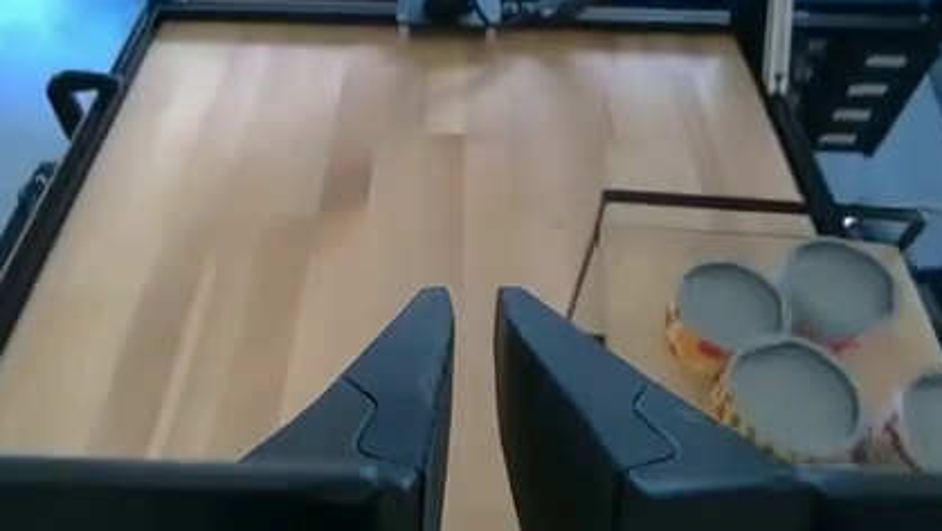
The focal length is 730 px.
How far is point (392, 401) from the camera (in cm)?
6.9
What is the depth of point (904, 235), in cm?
47.9
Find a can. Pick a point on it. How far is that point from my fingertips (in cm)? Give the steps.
Where the fingertips would meet: at (468, 319), depth: about 11.0 cm
Can: at (727, 311), depth: about 41.5 cm
Forward = object depth - fingertip depth = 41.5 - 11.0 = 30.5 cm
Right of the fingertips: about 17.6 cm
Down from the fingertips: about 4.9 cm
Straight-line distance = sqrt(forward^2 + right^2 + down^2) = sqrt(30.5^2 + 17.6^2 + 4.9^2) = 35.6 cm
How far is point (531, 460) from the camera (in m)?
0.085
